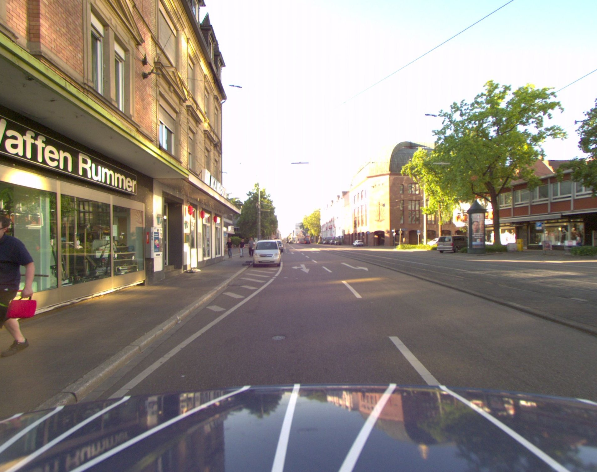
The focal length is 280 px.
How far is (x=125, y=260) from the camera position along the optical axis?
9.24 metres

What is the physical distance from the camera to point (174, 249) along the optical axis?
1278 cm

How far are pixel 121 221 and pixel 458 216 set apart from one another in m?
47.1

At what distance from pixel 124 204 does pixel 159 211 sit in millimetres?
2443

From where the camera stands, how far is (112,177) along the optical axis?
7.31 metres

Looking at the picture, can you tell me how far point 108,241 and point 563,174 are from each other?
108 ft

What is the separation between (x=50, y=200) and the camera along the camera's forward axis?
555 cm

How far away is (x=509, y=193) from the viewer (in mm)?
35320

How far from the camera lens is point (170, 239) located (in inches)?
502

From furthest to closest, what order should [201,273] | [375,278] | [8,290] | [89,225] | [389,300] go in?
[201,273]
[375,278]
[89,225]
[389,300]
[8,290]

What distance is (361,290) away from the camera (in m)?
8.93

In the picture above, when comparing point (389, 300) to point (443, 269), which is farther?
point (443, 269)

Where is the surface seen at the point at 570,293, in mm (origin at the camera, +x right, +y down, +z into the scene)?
(7337, 1560, 7651)

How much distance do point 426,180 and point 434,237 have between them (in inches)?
1230

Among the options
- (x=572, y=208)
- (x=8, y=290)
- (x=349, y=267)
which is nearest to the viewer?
(x=8, y=290)

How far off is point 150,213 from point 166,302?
12.3 feet

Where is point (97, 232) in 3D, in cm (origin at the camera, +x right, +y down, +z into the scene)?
(-568, -10, 799)

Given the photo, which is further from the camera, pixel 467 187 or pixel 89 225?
pixel 467 187

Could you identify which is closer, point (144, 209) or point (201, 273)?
point (144, 209)

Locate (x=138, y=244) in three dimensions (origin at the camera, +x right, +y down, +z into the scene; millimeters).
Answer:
(-5106, 279, 8992)

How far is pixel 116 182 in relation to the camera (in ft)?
24.5

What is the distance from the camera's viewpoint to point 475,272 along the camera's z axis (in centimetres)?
1214

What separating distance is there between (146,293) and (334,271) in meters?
8.60
